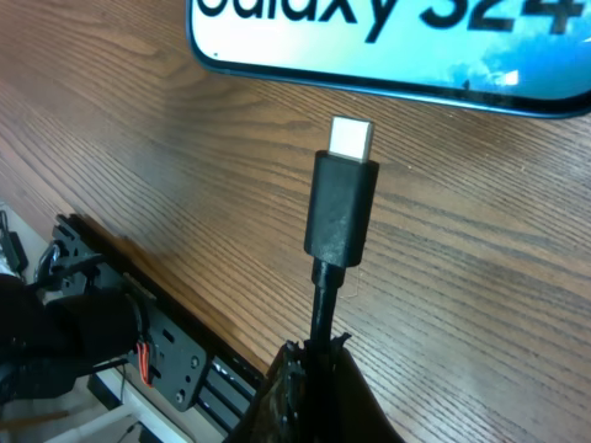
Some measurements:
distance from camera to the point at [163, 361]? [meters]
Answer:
About 0.368m.
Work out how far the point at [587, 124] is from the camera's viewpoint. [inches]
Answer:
I'd estimate 8.2in.
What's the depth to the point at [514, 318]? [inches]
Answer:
Approximately 9.3in.
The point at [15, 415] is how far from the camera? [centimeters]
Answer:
The point at [15, 415] sits about 215.6cm away.
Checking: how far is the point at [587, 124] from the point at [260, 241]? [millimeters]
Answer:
240mm
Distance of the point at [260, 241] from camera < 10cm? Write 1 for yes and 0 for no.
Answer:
0
